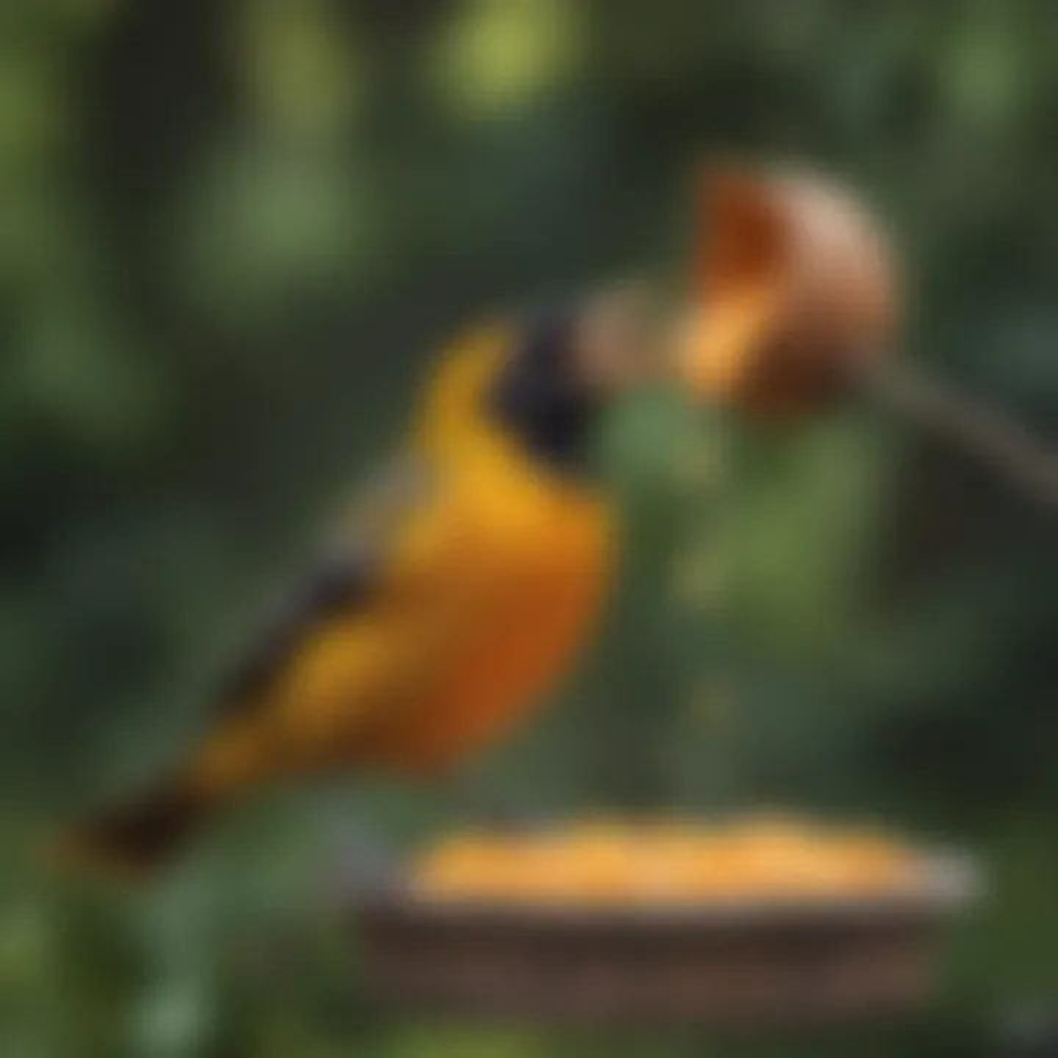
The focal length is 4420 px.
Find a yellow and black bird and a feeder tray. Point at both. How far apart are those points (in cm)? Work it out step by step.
Yellow and black bird: pixel (425, 582), depth ≈ 124.5 cm
Feeder tray: pixel (661, 955), depth ≈ 123.8 cm
Offset in the image plane ≈ 12.4 cm
Depth offset = 124.5 - 123.8 = 0.7 cm
Distance = √(offset in the image plane² + depth offset²) = √(12.4² + 0.7²) = 12.4 cm
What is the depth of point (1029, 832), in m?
1.34
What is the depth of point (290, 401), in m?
1.27
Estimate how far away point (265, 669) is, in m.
1.27
